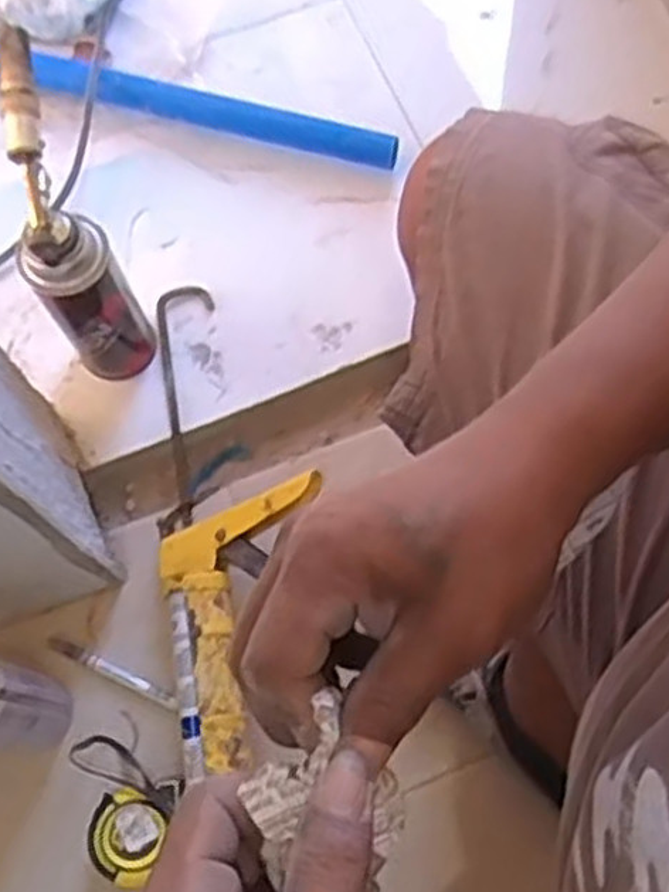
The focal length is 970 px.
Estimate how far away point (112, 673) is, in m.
0.792
